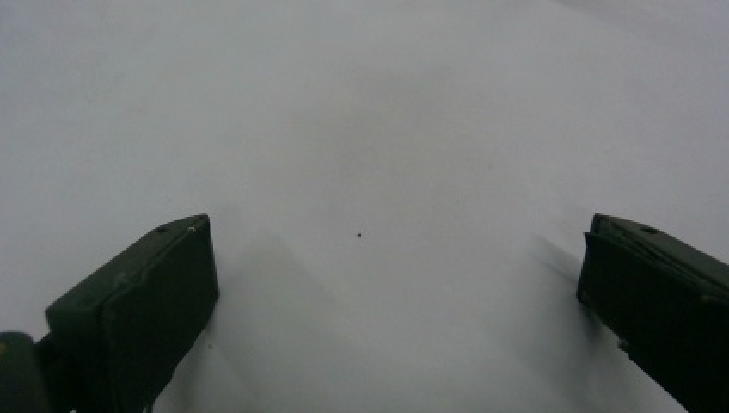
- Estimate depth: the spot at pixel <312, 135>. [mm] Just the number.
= 118
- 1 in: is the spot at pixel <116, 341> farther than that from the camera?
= yes
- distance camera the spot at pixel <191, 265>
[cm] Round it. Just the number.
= 7
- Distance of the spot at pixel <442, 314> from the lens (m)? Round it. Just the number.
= 0.09
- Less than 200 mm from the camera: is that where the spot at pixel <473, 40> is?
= yes
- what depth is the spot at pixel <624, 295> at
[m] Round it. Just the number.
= 0.07
